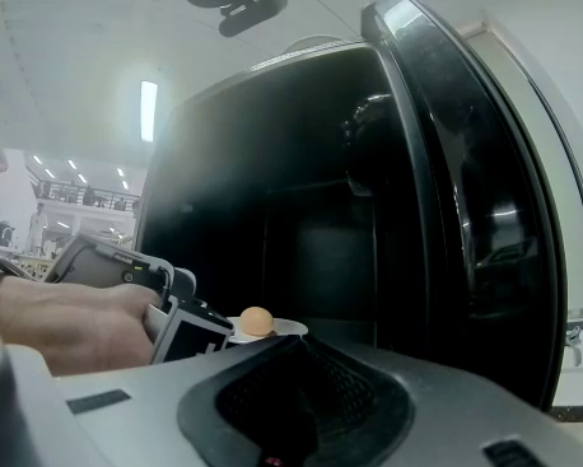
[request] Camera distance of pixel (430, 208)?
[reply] 10.9 cm.
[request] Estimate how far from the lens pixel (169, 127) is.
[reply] 26.7 cm.
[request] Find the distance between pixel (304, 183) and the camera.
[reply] 47.8 cm.
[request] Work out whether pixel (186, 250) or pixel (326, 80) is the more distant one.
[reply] Pixel (186, 250).
